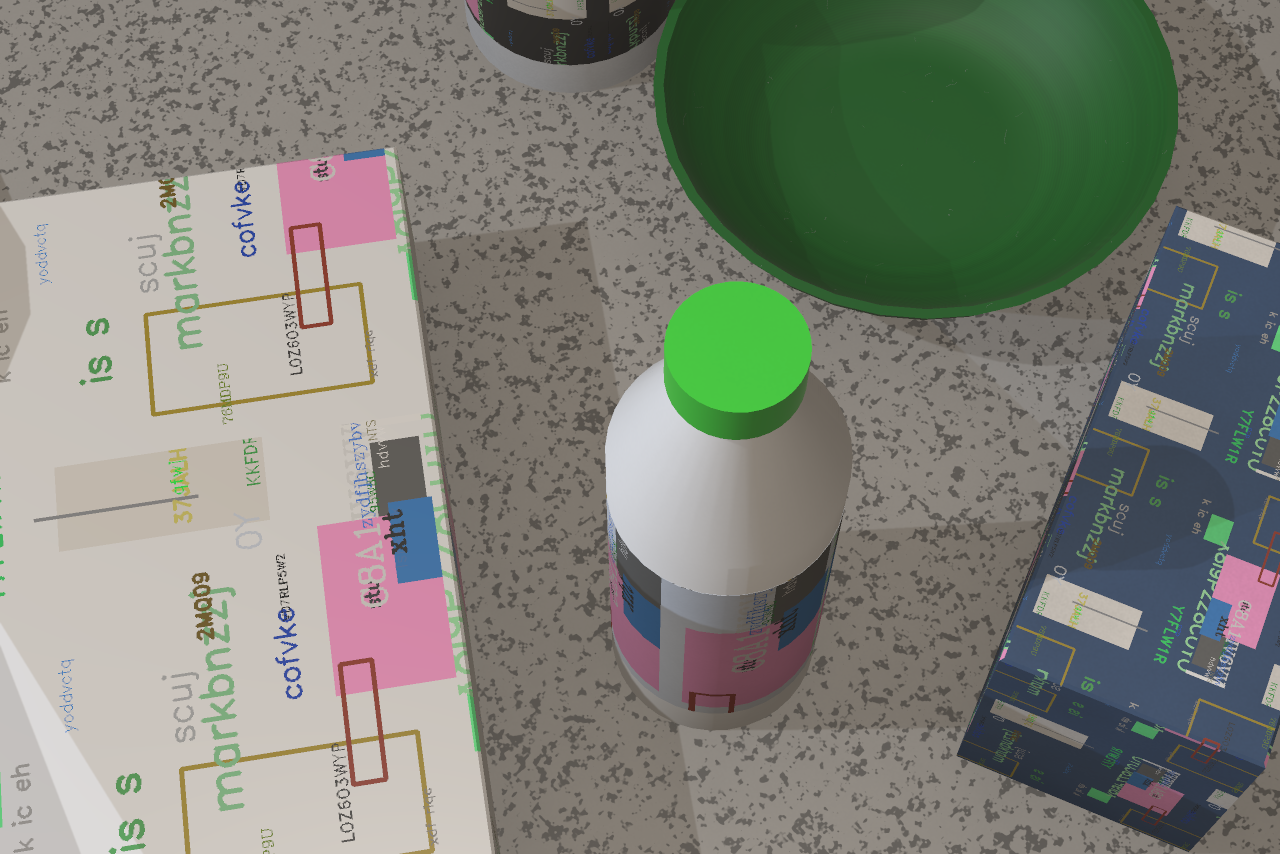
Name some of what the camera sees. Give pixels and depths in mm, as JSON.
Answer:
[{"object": "bowl", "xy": [918, 141], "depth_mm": 659}]

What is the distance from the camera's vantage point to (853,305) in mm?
598

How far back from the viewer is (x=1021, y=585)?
1.975 ft

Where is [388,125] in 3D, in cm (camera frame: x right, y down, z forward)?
(-7.7, -9.2, 66.6)

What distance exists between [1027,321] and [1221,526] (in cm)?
12.9

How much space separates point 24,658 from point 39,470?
51mm

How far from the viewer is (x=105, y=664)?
1.758ft

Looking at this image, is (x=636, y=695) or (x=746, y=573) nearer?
(x=746, y=573)

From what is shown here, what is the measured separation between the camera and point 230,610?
54.2 centimetres

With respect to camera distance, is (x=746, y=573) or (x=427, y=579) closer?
(x=746, y=573)

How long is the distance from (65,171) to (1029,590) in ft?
1.063

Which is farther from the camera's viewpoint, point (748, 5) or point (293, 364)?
point (748, 5)

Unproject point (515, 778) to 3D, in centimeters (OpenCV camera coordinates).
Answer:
(-3.3, 9.4, 57.9)

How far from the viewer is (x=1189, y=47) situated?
0.678 metres

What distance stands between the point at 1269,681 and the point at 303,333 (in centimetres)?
25.9

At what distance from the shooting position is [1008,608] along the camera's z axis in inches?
23.58

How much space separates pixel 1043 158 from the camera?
0.655 m

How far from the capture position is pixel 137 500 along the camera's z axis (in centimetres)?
55.5
